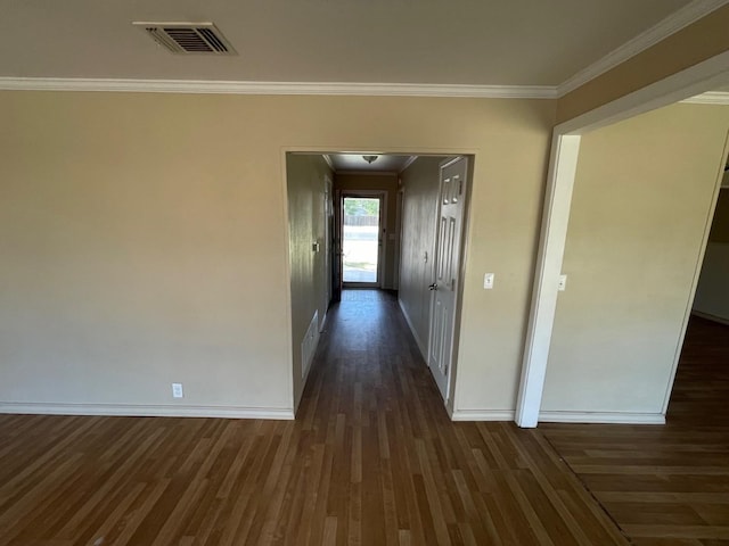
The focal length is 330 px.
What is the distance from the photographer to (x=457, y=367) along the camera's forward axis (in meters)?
2.59

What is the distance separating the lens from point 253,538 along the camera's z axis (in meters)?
1.69

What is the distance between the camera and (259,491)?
1.98 meters

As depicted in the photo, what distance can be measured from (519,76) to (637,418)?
9.17 ft

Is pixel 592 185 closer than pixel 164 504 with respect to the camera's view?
No

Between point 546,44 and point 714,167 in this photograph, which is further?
point 714,167

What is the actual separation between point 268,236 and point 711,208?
125 inches

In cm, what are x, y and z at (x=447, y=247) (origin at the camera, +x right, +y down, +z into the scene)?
(76, -24, 304)

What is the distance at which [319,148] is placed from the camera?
227cm

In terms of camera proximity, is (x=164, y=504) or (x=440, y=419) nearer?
(x=164, y=504)

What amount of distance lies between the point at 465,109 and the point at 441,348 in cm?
204

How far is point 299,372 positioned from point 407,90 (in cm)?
239

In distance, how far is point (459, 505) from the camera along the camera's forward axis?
1917 millimetres

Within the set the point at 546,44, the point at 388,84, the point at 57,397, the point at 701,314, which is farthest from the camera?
the point at 701,314

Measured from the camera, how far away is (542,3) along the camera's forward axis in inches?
50.9

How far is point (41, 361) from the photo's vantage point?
8.38ft

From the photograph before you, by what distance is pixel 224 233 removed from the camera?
2.38m

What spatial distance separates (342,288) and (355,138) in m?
5.04

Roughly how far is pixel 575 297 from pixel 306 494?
232 centimetres

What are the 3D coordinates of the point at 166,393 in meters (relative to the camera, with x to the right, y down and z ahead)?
(-1.57, 0.96, 2.62)

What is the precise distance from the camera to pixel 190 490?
1.98 m

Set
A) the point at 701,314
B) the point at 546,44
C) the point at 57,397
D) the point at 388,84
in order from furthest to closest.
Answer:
1. the point at 701,314
2. the point at 57,397
3. the point at 388,84
4. the point at 546,44

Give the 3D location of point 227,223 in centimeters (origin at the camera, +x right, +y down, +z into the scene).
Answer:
(-99, -36, 237)
